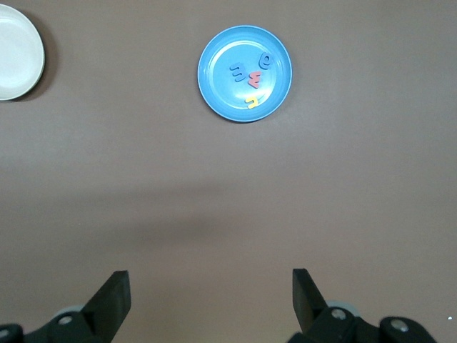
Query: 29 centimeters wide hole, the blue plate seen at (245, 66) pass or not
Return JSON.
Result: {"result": true}
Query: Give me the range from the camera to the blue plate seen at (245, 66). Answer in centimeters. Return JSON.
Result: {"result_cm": 59.4}
